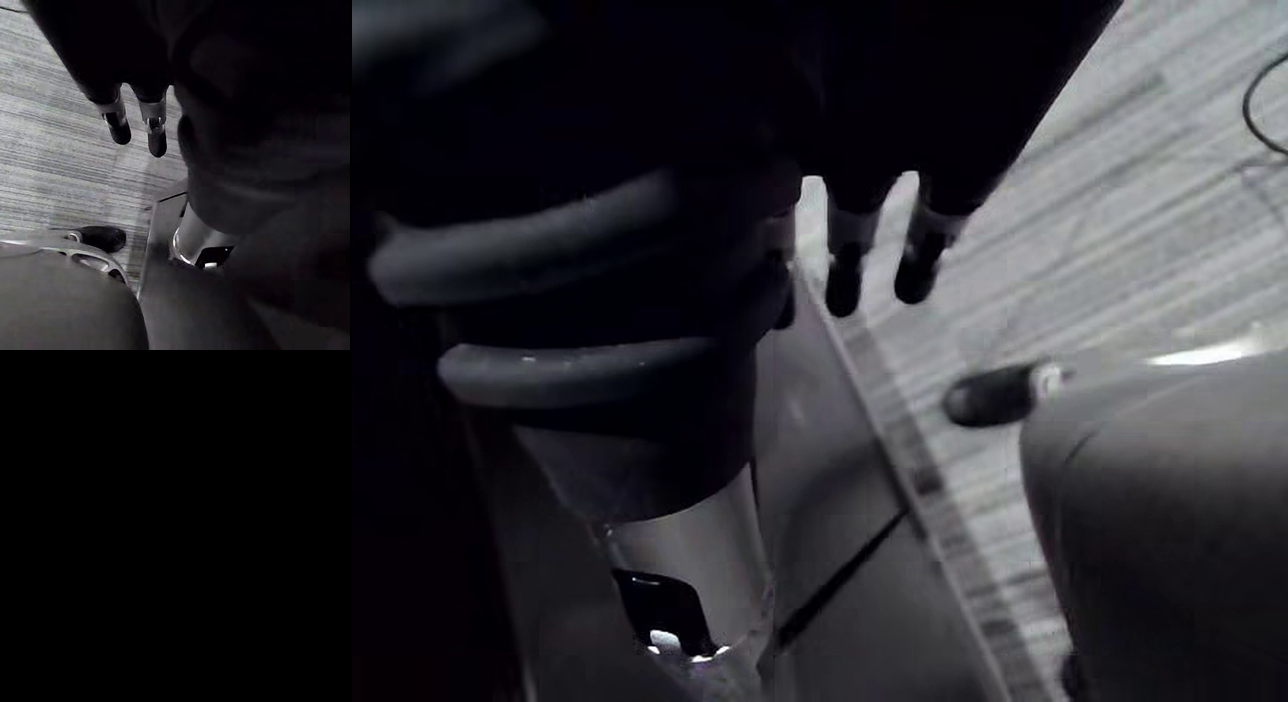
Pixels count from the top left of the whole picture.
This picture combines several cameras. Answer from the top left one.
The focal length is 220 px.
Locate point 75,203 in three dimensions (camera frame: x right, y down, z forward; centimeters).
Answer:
(-24.7, 7.1, 55.8)

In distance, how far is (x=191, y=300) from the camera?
0.165 metres

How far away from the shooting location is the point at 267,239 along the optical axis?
0.363ft

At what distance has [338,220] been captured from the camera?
7.9 centimetres

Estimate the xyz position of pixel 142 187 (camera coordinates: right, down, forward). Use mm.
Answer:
(-88, 35, 601)

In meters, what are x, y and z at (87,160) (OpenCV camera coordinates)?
(-0.224, -0.037, 0.577)

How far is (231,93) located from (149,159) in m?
0.567

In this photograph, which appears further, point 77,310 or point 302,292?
point 77,310

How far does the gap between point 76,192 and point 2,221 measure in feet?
0.548

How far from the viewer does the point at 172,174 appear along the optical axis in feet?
2.050

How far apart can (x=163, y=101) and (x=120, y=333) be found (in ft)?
0.482

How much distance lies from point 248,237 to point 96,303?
9.3 centimetres

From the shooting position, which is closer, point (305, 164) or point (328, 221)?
point (305, 164)

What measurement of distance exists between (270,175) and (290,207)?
0.045 metres

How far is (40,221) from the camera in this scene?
536mm

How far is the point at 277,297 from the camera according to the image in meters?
0.098

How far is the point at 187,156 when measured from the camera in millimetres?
77

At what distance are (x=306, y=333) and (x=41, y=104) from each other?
0.662m

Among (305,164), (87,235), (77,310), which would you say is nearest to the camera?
(305,164)

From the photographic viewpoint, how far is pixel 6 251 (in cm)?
18.2

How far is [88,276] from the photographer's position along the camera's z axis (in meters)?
0.144

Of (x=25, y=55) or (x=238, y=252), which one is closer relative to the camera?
(x=238, y=252)

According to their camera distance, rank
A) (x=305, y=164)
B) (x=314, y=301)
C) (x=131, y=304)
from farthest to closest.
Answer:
1. (x=131, y=304)
2. (x=314, y=301)
3. (x=305, y=164)
